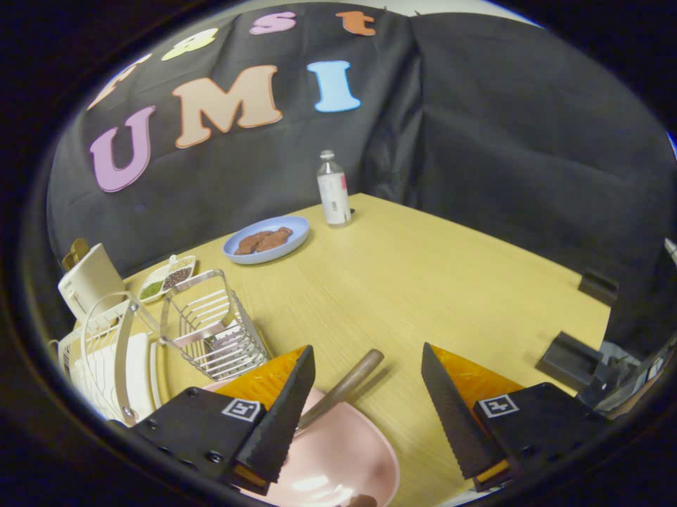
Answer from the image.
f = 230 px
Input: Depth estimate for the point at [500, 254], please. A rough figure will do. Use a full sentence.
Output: Along the camera's viewing axis, the point at [500, 254] is 34 centimetres out.
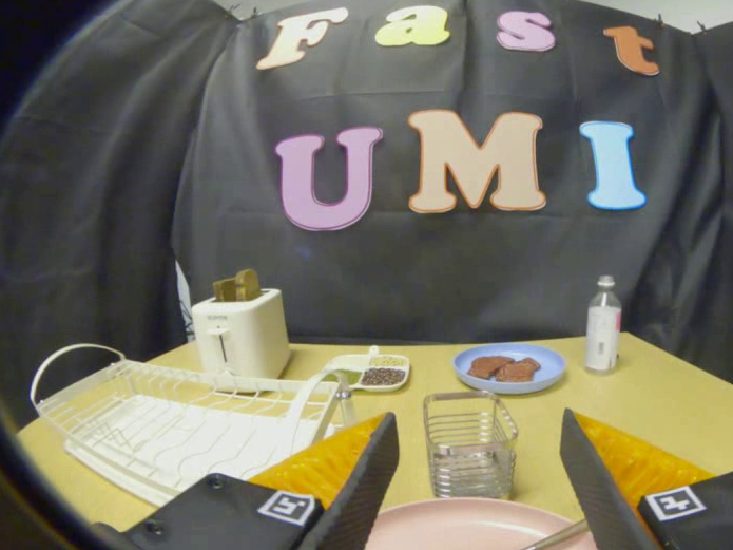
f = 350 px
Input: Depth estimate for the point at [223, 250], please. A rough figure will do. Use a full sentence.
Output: Along the camera's viewing axis, the point at [223, 250] is 98 centimetres out.
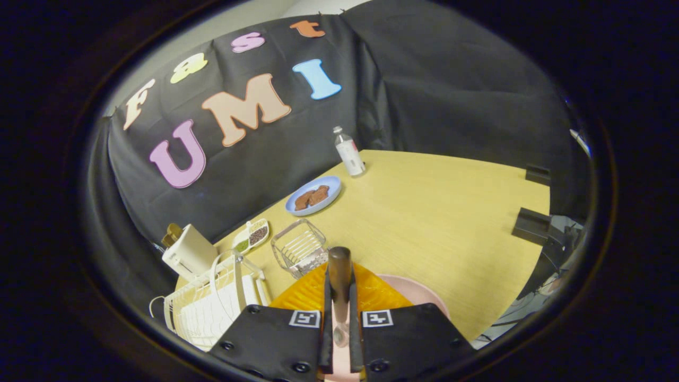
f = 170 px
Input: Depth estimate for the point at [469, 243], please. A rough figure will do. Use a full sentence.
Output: Along the camera's viewing axis, the point at [469, 243] is 20 centimetres out.
